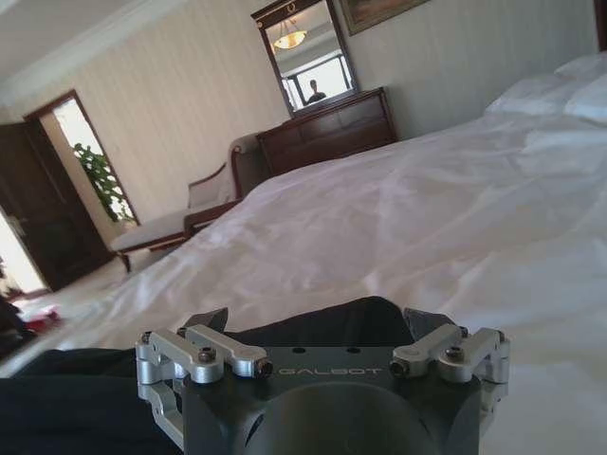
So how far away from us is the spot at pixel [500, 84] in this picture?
I'd estimate 306.4 cm.
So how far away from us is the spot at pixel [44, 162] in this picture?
I'd estimate 462.1 cm.
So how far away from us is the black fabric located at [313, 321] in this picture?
I'd estimate 33.9 cm.
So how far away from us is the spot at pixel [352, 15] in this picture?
I'd estimate 318.2 cm.
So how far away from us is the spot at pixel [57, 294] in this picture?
I'd estimate 430.0 cm.
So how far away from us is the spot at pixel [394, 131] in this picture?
I'd estimate 299.0 cm.
